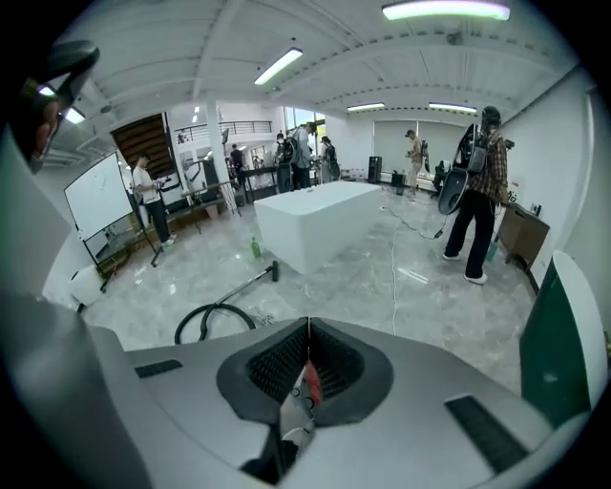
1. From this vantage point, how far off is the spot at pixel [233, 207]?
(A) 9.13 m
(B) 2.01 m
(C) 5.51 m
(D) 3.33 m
(D) 3.33 m
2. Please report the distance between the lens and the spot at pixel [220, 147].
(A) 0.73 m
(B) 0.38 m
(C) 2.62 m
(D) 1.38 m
(C) 2.62 m
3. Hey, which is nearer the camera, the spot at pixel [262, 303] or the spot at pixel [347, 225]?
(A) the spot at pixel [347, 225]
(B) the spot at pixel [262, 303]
(B) the spot at pixel [262, 303]
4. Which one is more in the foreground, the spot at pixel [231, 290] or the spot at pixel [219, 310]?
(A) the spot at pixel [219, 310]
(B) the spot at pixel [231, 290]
(A) the spot at pixel [219, 310]
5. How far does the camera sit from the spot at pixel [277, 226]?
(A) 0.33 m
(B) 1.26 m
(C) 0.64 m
(B) 1.26 m
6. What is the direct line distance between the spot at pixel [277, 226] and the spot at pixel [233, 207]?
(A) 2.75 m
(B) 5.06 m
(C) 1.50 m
(A) 2.75 m
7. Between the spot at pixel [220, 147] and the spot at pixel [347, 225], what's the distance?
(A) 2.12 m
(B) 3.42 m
(B) 3.42 m
